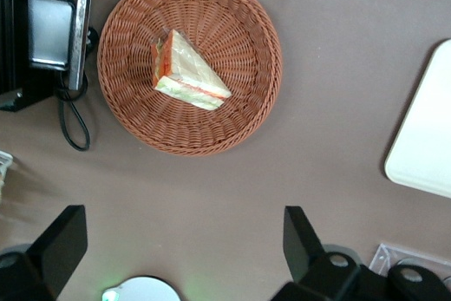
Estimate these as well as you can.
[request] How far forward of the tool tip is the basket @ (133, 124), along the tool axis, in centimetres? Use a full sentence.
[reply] For the fingertips to be even with the basket @ (133, 124), the arm must advance 40 cm.
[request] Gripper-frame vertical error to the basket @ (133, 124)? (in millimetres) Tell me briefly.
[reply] It's 51 mm down in the gripper's frame.
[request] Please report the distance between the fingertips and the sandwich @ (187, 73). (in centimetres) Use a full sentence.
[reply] From the fingertips, the distance to the sandwich @ (187, 73) comes to 33 cm.
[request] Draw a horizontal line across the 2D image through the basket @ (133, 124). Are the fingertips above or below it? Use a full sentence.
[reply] In the 2D image, the fingertips are below the basket @ (133, 124).
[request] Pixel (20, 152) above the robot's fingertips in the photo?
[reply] Yes.
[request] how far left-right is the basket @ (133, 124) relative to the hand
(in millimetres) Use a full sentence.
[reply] With respect to the gripper tips, the lateral displacement of the basket @ (133, 124) is 120 mm left.
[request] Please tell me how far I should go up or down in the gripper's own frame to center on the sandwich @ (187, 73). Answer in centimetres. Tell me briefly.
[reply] You'd move 4 cm up.
